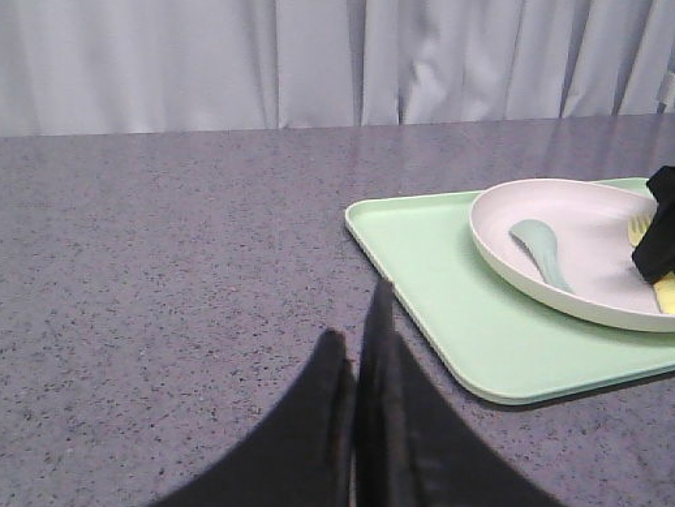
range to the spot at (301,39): 29.0 inches
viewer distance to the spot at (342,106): 31.6 inches
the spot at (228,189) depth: 24.6 inches
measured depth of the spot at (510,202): 23.0 inches
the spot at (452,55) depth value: 32.0 inches
